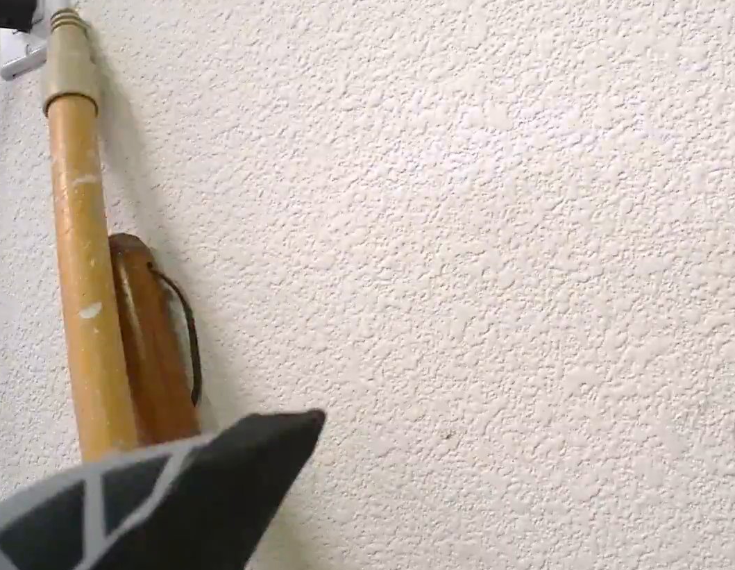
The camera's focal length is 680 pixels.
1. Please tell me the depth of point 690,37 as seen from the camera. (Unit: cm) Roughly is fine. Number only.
24
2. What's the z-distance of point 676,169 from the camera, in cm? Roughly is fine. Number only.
25
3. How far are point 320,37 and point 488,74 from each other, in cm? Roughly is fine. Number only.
9
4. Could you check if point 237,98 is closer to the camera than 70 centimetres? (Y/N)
Y
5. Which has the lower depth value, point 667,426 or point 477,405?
point 667,426
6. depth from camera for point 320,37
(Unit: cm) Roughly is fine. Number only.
33
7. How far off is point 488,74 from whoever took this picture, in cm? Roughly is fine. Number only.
28
